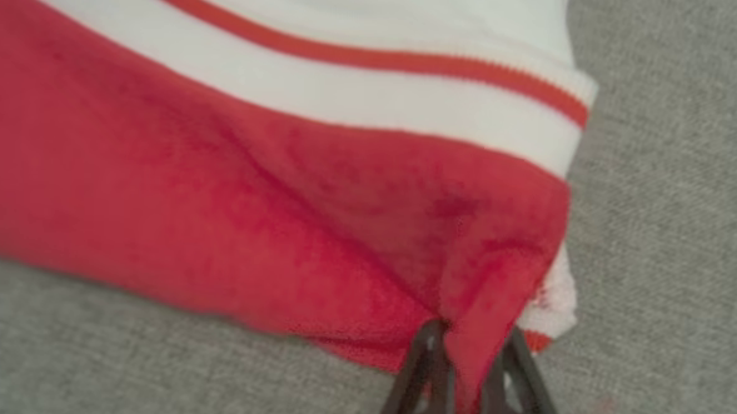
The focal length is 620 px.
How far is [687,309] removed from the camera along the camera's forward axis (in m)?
0.107

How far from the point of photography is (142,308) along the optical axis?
108 millimetres

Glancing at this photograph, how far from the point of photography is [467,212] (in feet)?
0.306

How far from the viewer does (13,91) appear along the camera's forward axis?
0.390 feet

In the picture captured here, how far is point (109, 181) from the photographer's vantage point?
0.367ft

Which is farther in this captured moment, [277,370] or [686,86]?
[686,86]

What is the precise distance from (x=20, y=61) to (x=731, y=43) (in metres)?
0.144

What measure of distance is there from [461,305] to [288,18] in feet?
0.206

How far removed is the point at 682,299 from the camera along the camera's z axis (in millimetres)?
108

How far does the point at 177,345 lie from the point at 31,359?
0.91 inches

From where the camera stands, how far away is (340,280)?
10.4cm

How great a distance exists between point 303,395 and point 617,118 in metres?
0.082

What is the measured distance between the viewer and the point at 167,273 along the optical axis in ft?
0.348

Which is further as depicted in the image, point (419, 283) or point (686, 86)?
point (686, 86)

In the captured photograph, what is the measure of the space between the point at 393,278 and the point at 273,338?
0.023 m

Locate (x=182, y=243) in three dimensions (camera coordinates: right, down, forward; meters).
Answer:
(-0.031, 0.006, 0.107)

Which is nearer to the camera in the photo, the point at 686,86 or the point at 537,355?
the point at 537,355

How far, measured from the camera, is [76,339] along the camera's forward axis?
10.6cm

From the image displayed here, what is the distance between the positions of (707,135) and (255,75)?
0.295ft

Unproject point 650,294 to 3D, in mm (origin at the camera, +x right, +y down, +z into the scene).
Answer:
(52, 16, 109)

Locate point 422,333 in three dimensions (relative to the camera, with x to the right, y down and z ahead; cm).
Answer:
(0.9, 2.0, 9.6)
